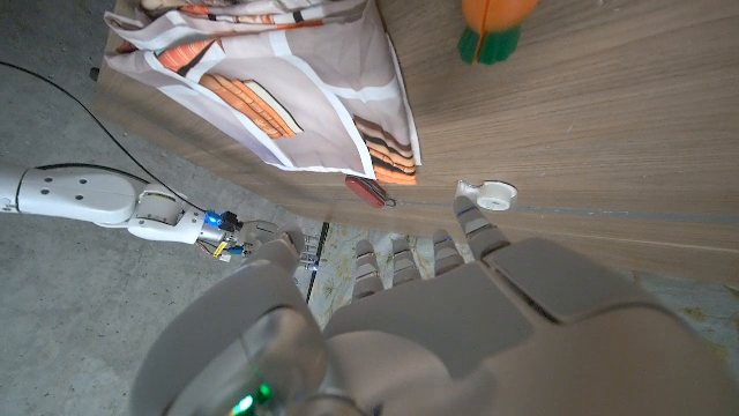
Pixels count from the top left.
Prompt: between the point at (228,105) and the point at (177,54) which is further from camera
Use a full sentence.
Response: Between the point at (177,54) and the point at (228,105), the one that lies farther from the camera is the point at (228,105).

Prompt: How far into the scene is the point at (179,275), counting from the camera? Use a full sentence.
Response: Relative to the camera, the point at (179,275) sits at a depth of 0.850 meters.

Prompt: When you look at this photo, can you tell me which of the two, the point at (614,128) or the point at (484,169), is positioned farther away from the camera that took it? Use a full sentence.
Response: For the point at (614,128) versus the point at (484,169), the deeper object is the point at (484,169).

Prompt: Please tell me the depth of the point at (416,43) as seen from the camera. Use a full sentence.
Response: Measured from the camera, the point at (416,43) is 0.201 meters away.

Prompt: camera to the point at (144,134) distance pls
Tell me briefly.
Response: The point at (144,134) sits 0.710 meters from the camera.

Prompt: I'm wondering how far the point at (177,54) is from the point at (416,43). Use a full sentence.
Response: The distance from the point at (416,43) to the point at (177,54) is 0.228 meters.

